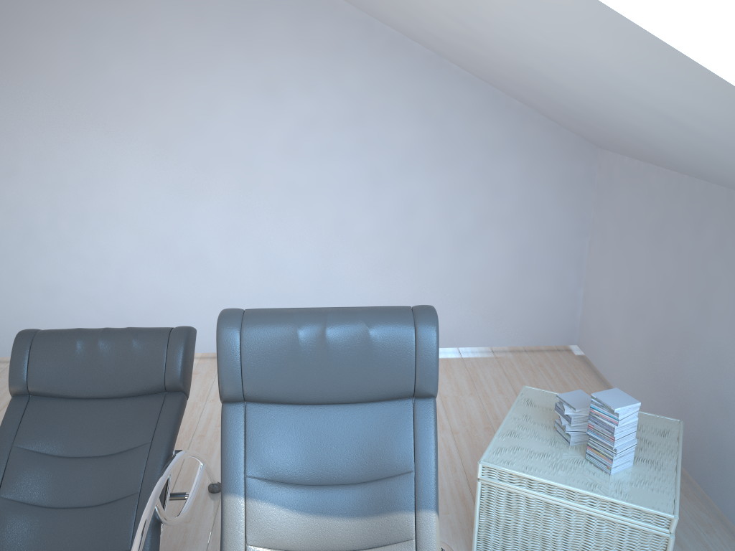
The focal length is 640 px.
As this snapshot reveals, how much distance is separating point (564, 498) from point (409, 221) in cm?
236

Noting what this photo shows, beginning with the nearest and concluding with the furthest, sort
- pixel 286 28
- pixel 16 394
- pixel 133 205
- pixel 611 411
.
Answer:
1. pixel 611 411
2. pixel 16 394
3. pixel 286 28
4. pixel 133 205

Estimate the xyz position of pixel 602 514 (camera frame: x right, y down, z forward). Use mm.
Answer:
(885, 901, 2396)

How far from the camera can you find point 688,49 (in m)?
1.35

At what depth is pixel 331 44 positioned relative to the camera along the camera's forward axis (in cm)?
403

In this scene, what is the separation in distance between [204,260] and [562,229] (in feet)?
8.26

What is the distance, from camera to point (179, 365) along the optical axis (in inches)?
105

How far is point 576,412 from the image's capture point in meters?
2.64

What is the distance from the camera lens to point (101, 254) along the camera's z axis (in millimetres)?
4373

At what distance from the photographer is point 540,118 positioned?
424cm

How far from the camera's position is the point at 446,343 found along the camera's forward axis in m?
4.72

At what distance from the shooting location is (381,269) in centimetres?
451

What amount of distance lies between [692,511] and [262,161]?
125 inches

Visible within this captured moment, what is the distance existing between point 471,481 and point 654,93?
2.15 m

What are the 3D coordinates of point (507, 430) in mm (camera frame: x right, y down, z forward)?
(615, 685, 2804)

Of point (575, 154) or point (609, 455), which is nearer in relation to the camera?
point (609, 455)

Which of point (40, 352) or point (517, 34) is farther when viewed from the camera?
point (40, 352)

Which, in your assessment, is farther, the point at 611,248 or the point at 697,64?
the point at 611,248

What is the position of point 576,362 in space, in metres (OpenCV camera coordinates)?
(1.51, 0.63, 4.59)

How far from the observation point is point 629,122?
2.60 m

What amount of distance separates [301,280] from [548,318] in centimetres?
183

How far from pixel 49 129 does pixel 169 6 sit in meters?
1.11

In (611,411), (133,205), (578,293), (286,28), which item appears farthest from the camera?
(578,293)
